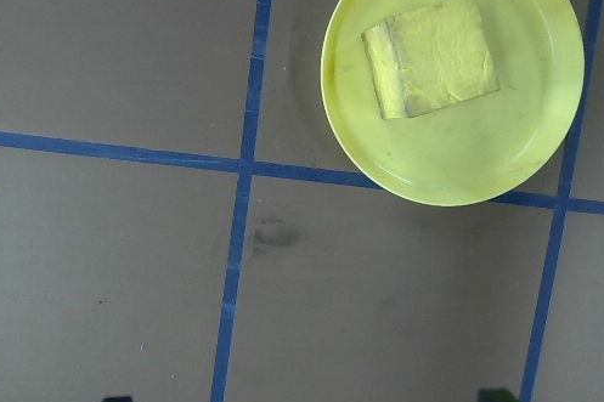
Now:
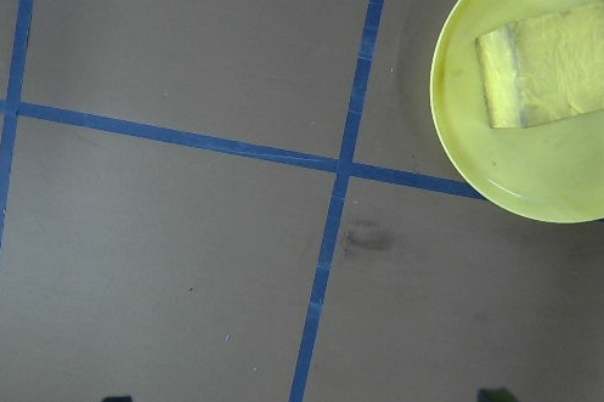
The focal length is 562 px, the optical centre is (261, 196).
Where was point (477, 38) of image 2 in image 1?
[362, 32]
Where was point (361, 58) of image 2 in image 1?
[254, 58]
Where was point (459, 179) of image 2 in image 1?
[356, 171]
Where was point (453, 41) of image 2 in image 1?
[341, 37]
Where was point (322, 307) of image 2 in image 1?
[235, 308]
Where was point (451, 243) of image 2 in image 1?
[355, 233]
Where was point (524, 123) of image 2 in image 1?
[408, 113]
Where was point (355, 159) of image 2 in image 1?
[256, 158]
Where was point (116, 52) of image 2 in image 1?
[0, 63]
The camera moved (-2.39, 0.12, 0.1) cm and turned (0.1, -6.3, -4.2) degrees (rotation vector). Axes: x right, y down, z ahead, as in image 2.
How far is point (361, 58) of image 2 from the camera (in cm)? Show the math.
In image 1: (254, 58)
Lens distortion: small
Without the rotation = (254, 58) rotated by (-0.1, 6.3, 4.2) degrees = (326, 60)
Parallax in x = 326 - 361 = -35 px
Pixels from centre = 326 - 261 = 65 px
Depth = (focal length * move right - pixels from centre * move ahead) / parallax = (562 * (-2.39) - 65 * 0.1) / (-35) = (-1343.18 - 6.5) / (-35) = -1349.68 / (-35) = 38.6 cm
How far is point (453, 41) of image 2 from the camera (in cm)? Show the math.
In image 1: (341, 37)
Lens distortion: small
Without the rotation = (341, 37) rotated by (-0.1, 6.3, 4.2) degrees = (417, 43)
Parallax in x = 417 - 453 = -36 px
Pixels from centre = 417 - 261 = 156 px
Depth = (focal length * move right - pixels from centre * move ahead) / parallax = (562 * (-2.39) - 156 * 0.1) / (-36) = (-1343.18 - 15.6) / (-36) = -1358.78 / (-36) = 37.7 cm
